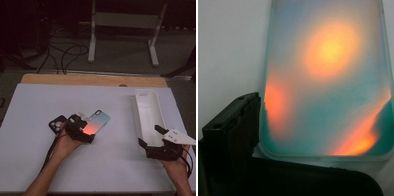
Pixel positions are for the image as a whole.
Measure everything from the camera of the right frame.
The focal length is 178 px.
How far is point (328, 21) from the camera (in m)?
0.12
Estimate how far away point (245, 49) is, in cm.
11.8
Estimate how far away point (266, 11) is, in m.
0.13
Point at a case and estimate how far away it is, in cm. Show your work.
Position in the image: (328, 78)
Opposite edges: (263, 82), (393, 87)
Apparent span = √((393 - 263)² + (87 - 82)²) = 130 px
True span ≈ 7.6 cm
Distance from the camera = focal length × true span / apparent span = 178 × 7.6 / 130 = 10.4 cm
